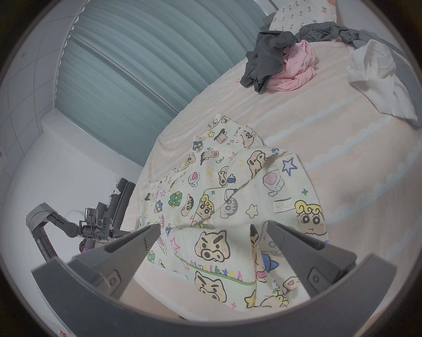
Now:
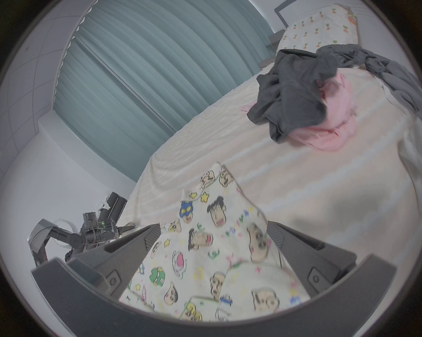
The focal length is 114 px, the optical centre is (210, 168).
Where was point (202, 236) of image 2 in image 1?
[211, 152]
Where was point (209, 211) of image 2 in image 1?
[215, 139]
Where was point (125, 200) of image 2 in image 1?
[134, 183]
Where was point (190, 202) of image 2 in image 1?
[200, 141]
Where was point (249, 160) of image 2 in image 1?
[241, 107]
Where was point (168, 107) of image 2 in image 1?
[170, 90]
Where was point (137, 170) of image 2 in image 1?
[144, 155]
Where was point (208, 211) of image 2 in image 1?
[215, 139]
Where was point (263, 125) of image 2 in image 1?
[251, 87]
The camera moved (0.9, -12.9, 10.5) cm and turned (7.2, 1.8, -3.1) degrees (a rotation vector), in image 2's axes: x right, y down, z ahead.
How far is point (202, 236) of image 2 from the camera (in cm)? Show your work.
Match in image 1: (211, 152)
Lens distortion: too large to triangulate
Depth by eye ≈ 19.1 cm
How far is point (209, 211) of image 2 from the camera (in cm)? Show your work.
Match in image 1: (215, 139)
Lens distortion: small
Corrected for the turn = (215, 139) rotated by (-7.2, -1.8, 3.1) degrees = (212, 154)
Disparity in y = 154 − 211 = -57 px
Pixels from centre = 154 − 168 = -14 px
Depth = (focal length × move down − pixels from centre × move ahead) ÷ disparity = (114 × (-12.9) − (-14) × 10.5) ÷ (-57) = (-1470.6 − (-147)) ÷ (-57) = -1323.6 ÷ (-57) = 23.2 cm
